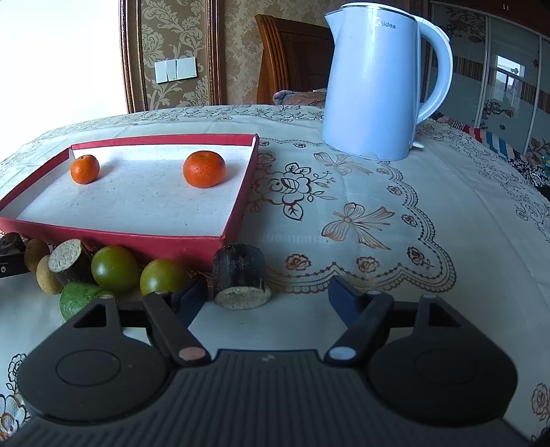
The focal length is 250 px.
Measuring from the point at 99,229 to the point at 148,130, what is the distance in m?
0.31

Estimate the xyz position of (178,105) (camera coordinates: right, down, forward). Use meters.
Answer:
(-0.363, -0.463, 0.943)

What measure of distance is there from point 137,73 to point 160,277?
94.7 centimetres

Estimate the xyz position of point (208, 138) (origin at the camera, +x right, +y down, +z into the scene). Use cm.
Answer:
(-7.3, -9.8, 30.5)

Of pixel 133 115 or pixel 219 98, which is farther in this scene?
pixel 219 98

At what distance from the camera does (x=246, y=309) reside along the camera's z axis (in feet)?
0.49

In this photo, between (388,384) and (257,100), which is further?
(257,100)

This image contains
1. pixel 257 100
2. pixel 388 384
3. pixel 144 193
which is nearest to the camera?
pixel 388 384

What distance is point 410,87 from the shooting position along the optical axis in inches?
11.37

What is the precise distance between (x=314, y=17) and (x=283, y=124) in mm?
1262

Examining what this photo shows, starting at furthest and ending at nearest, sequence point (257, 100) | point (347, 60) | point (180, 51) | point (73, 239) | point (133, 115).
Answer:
point (257, 100)
point (180, 51)
point (133, 115)
point (347, 60)
point (73, 239)

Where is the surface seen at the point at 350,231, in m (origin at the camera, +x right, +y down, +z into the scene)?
(0.071, 0.012, 0.210)

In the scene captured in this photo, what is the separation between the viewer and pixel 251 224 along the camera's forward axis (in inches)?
8.61

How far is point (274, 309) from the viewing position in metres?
0.15

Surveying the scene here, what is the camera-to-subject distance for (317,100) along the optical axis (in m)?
1.01

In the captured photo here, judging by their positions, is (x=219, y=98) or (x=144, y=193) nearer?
(x=144, y=193)

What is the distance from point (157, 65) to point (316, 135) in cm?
77.6

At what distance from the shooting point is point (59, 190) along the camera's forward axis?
26.8cm

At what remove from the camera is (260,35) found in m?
1.03

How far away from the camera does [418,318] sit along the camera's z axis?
0.215 ft

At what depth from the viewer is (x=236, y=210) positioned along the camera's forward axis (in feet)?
0.63

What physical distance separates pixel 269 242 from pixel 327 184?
10.8 cm

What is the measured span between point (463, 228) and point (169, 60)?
1.05 meters
